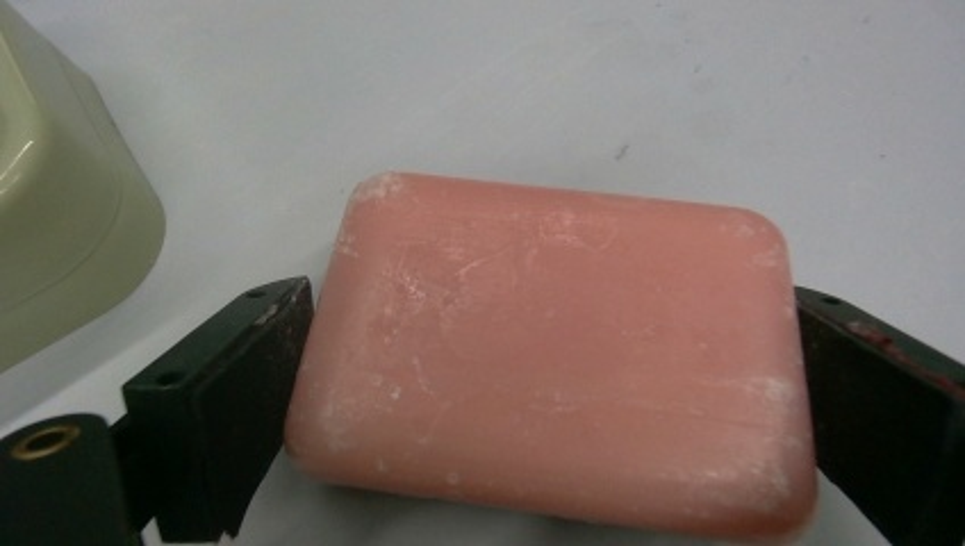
> Looking at the pink soap bar, how wide is it? I need it in mm.
46 mm
> Who is nearer to the camera, the pale green soap dish or the pink soap bar?
the pink soap bar
> Say how far the pink soap bar @ (558, 365) is from the pale green soap dish @ (58, 214). I need it in mm.
93 mm
> Next: overall length of the pink soap bar. I need it in mm.
69 mm
